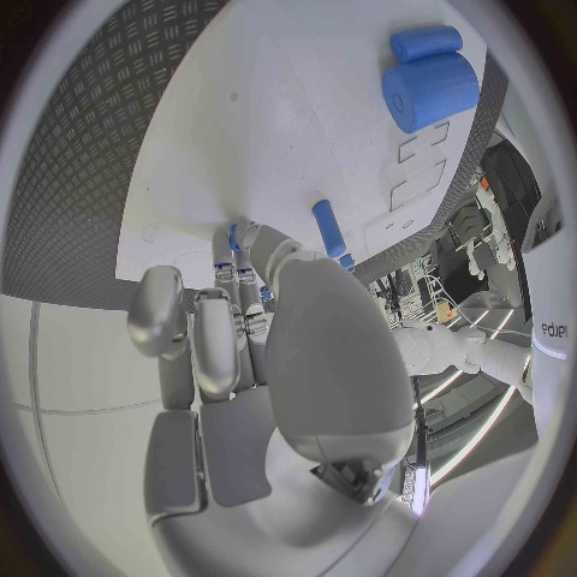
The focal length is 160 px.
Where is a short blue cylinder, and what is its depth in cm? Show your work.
Pixel: (329, 228)
Edges: (319, 201), (338, 254)
Size in the image = √((338 - 319)² + (254 - 201)²) = 56 px
Actual size ≈ 4.2 cm
Depth = focal length × actual size / size in the image = 160 × 4.2 / 56 = 12.0 cm
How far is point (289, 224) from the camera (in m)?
0.157
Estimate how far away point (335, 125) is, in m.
0.081
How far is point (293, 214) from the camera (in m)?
0.146
